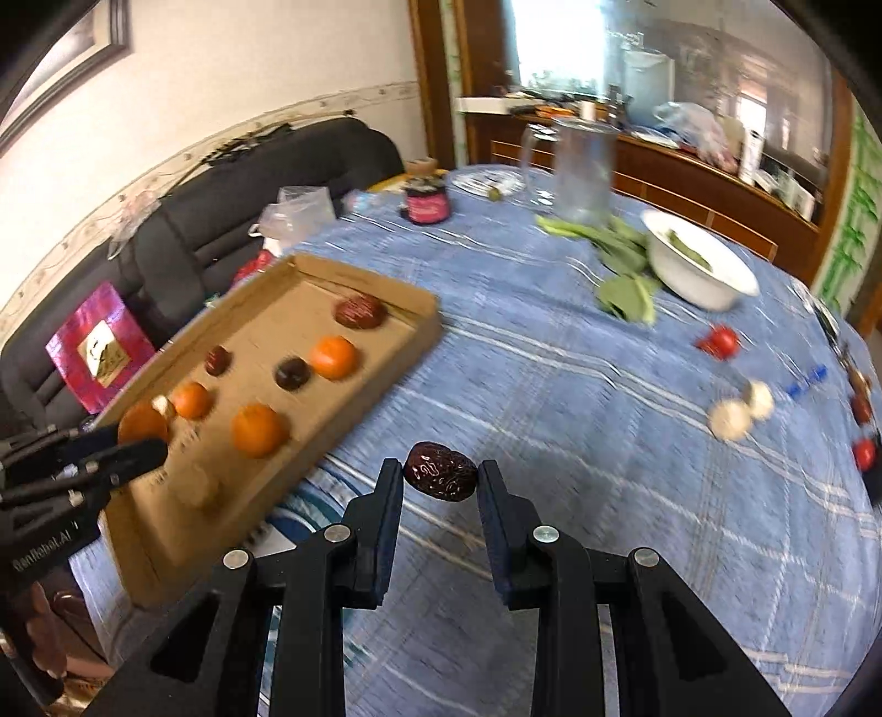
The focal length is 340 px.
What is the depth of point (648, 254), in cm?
29.9
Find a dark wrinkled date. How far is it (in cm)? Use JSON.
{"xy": [439, 471], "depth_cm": 11.6}
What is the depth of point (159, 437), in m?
0.134
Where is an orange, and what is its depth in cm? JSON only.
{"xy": [258, 429], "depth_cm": 19.6}
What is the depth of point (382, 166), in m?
1.138
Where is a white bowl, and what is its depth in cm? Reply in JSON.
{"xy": [715, 289], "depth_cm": 23.6}
